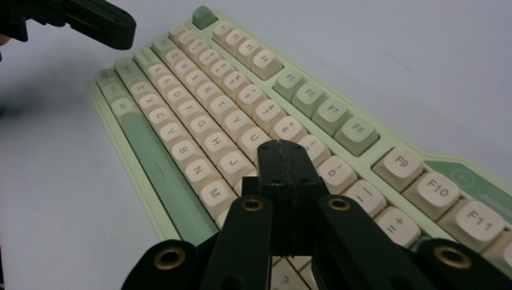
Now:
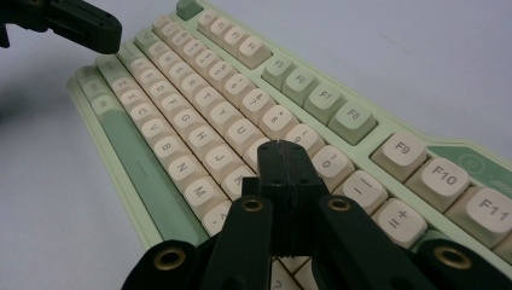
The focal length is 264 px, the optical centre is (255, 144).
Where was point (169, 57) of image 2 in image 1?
[186, 64]
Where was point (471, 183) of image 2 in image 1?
[461, 195]
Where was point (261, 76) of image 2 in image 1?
[272, 87]
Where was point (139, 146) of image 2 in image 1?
[157, 148]
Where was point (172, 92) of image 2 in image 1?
[188, 98]
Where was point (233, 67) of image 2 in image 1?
[247, 77]
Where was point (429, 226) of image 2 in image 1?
[422, 233]
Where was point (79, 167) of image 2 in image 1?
[96, 164]
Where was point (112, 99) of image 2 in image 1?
[131, 102]
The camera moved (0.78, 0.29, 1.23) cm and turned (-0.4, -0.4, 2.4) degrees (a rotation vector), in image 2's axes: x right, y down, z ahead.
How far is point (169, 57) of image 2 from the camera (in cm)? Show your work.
Same point in image 1: (186, 64)
Lens distortion: small
Without the rotation = (186, 64) rotated by (0.4, 0.4, -2.4) degrees = (184, 65)
Disparity in x = 184 - 169 = 15 px
Pixels from centre = 184 - 255 = -71 px
Depth = (focal length × move right - pixels from centre × move ahead) / disparity = (264 × 0.78 - (-71) × 1.23) / 15 = (205.92 - (-87.33)) / 15 = 293.25 / 15 = 19.6 cm
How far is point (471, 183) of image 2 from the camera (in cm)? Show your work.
Same point in image 1: (461, 195)
Lens distortion: small
Without the rotation = (461, 195) rotated by (0.4, 0.4, -2.4) degrees = (466, 185)
Disparity in x = 466 - 471 = -5 px, too small to triangulate
Depth ≈ 10.9 cm
